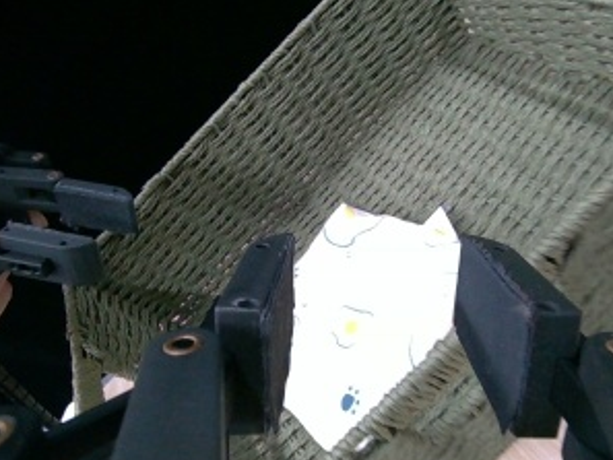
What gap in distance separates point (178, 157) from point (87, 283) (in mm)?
156

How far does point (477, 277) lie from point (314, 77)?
0.300 metres

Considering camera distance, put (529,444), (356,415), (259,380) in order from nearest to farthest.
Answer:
(259,380), (529,444), (356,415)

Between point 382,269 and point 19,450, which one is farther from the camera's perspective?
point 382,269

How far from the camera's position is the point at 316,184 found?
41.1 cm

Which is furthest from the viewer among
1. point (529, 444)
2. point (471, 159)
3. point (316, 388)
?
point (471, 159)

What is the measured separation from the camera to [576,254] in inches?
6.07

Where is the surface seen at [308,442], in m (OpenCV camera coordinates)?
(0.002, 0.139, 0.291)

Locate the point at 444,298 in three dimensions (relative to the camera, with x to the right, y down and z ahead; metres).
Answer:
(0.083, 0.041, 0.262)

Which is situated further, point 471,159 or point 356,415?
point 471,159

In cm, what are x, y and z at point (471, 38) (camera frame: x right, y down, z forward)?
(14.7, -17.0, 39.0)

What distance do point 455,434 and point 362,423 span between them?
5.7cm

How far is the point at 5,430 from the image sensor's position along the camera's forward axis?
55 mm

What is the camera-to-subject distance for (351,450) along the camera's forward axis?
154 mm

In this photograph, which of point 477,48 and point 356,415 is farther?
point 477,48

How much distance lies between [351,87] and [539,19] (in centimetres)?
14.6

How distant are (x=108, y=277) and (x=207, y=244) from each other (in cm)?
8.1

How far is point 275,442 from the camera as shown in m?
0.306

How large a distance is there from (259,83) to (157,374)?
310 millimetres

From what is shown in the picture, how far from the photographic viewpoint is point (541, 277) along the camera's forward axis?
7.9 centimetres

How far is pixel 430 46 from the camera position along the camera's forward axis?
0.387m

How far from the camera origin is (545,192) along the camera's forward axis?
0.918ft

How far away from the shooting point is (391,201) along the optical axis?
1.161 ft
